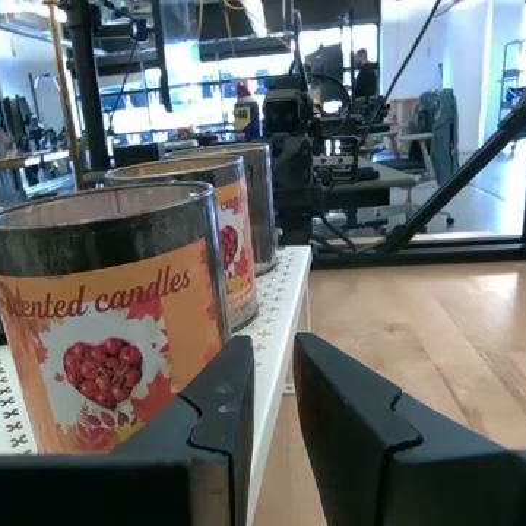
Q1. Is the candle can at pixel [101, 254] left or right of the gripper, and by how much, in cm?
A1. Left: 4.1 centimeters

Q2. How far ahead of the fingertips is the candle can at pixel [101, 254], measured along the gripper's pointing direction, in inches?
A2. 0.7 inches

